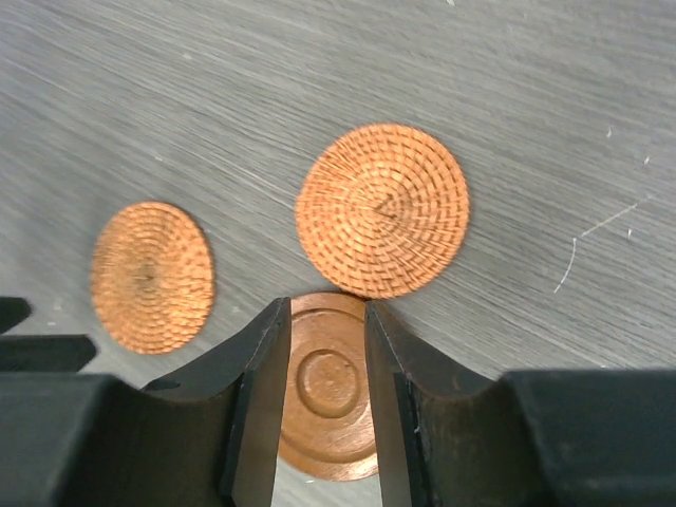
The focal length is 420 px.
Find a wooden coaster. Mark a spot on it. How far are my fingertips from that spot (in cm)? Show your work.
Where the fingertips would meet: at (326, 308), depth ≈ 14.9 cm
Wooden coaster: at (327, 440), depth ≈ 24.0 cm
Ahead = object depth - fingertip depth = 24.0 - 14.9 = 9.1 cm
Right of the fingertips ≈ 0.0 cm
Down from the fingertips ≈ 8.8 cm
Straight-line distance = √(ahead² + right² + down²) = √(9.1² + 0.0² + 8.8²) = 12.7 cm
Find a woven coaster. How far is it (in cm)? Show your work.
Location: (383, 201)
Opposite edges: (321, 273), (445, 149)
Size in the image = √((445 - 321)² + (273 - 149)²) = 175 px
True size ≈ 9.7 cm
Depth = focal length × true size / size in the image = 420 × 9.7 / 175 = 23.3 cm
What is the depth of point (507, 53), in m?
0.214
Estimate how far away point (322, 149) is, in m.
0.248
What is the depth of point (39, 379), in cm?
3.4
